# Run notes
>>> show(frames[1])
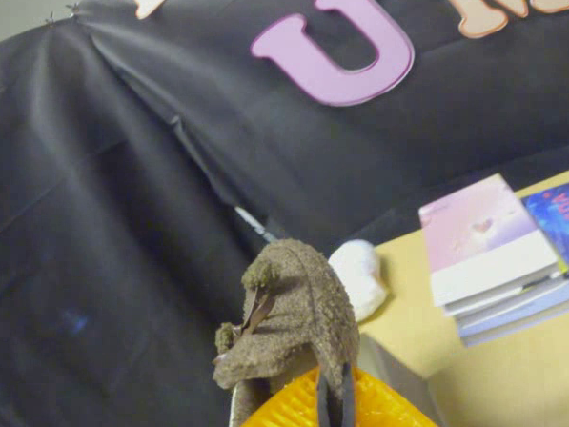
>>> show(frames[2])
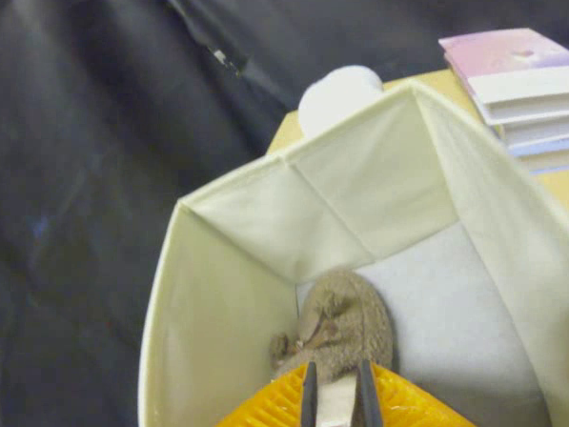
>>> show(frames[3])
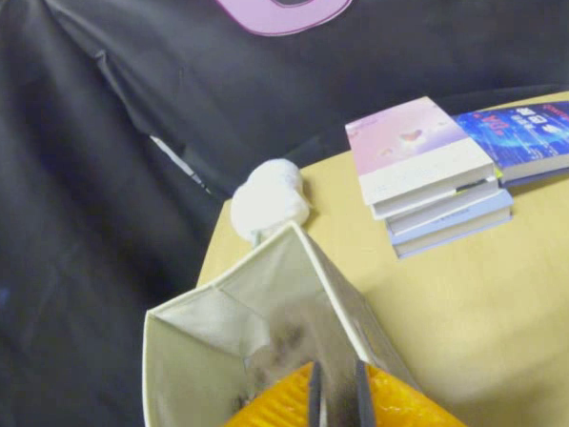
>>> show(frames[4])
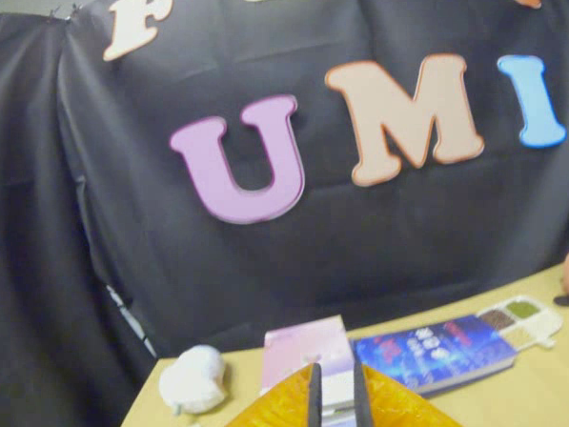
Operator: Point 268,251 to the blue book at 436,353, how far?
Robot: 46.6 centimeters
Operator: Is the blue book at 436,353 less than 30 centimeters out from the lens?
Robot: nope
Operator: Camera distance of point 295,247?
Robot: 74.3 centimeters
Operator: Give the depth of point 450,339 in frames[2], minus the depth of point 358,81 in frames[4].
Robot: -44.4 centimeters
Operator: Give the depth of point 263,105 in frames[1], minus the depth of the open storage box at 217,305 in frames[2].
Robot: 49.6 centimeters
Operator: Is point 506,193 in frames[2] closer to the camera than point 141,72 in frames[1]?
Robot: yep
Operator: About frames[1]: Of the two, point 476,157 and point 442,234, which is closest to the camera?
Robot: point 442,234
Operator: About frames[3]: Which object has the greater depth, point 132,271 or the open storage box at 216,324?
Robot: point 132,271
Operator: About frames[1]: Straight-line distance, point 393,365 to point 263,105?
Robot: 65.3 centimeters
